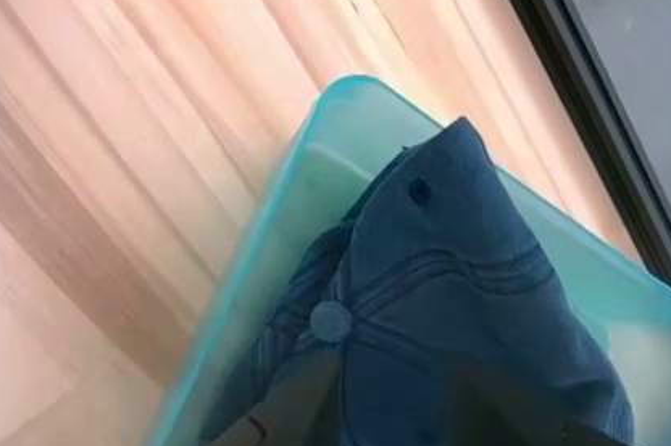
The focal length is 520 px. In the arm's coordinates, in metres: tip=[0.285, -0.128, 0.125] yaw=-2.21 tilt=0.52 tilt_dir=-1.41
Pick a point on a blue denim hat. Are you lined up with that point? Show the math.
Blue denim hat: pixel (466, 314)
Spot straight below the gripper: (267, 324)
Error right in the image ≈ 0.060 m
Error up in the image ≈ 0.007 m
Image right, in the arm's axes = (cos(yaw), sin(yaw)) = (cos(-2.21), sin(-2.21)) = (-0.597, -0.803)
Image up, in the arm's axes = (-sin(yaw), cos(yaw)) = (0.803, -0.597)
Move = error right × image right + error up × image up = 0.060 × (-0.597, -0.803) + 0.007 × (0.803, -0.597) = (-0.030, -0.052) m
Target = tip + move = (0.285, -0.128) + (-0.030, -0.052) = (0.255, -0.180) m
Distance to move = √((-0.030)² + (-0.052)²) = 0.060 m
Lined up (within 0.02 m)? 0.060 ≥ 0.02, so no
